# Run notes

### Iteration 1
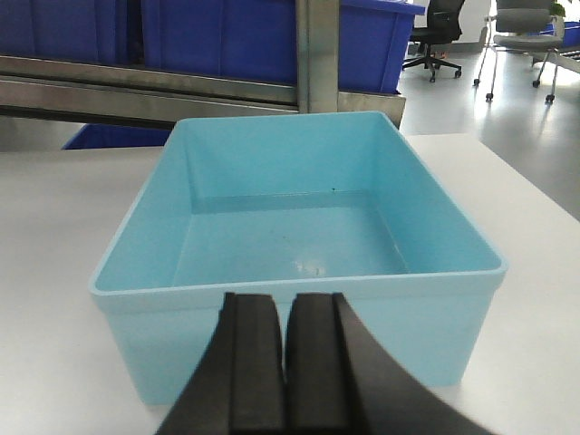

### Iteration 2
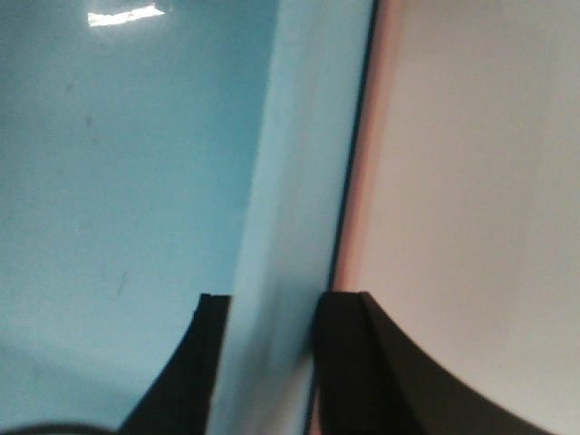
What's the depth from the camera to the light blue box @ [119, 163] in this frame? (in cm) 22.2 cm
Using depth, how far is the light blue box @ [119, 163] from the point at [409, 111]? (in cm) 14.1 cm
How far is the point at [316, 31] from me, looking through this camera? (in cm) 10.4 cm
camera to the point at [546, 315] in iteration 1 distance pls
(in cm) 38.1 cm
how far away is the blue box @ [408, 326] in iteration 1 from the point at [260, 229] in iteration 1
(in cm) 24.8 cm
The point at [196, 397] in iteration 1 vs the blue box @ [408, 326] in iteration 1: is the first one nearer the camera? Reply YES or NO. YES
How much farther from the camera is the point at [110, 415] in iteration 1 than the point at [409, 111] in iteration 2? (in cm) 10.3 cm
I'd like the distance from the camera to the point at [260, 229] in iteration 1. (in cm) 50.2 cm
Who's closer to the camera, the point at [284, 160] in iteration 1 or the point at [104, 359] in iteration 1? the point at [104, 359] in iteration 1
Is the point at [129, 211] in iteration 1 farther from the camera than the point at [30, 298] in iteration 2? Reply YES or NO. YES
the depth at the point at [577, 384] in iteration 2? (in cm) 18.2 cm
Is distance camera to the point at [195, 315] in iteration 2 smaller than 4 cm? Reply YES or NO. NO
